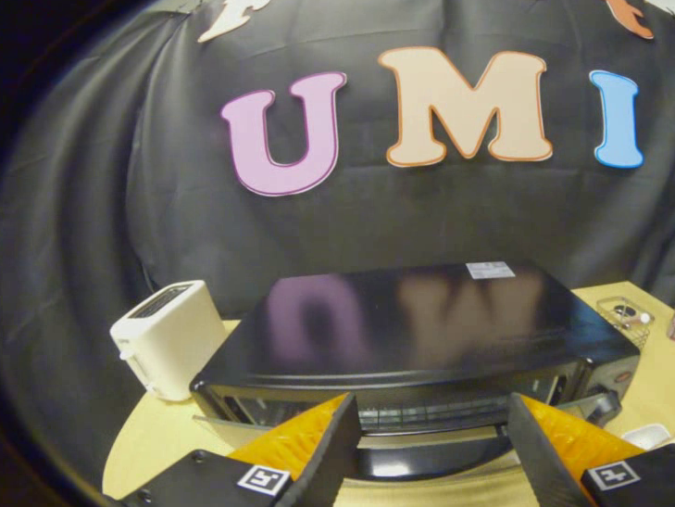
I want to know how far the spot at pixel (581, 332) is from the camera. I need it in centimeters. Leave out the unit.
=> 16.1
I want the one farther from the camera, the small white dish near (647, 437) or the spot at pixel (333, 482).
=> small white dish near (647, 437)
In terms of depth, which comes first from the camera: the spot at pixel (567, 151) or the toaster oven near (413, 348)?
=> toaster oven near (413, 348)
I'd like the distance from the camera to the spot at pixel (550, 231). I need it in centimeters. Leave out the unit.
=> 56.4
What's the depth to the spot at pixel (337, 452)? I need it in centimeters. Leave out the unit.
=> 9.7
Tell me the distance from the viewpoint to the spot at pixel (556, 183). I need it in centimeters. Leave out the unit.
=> 52.7
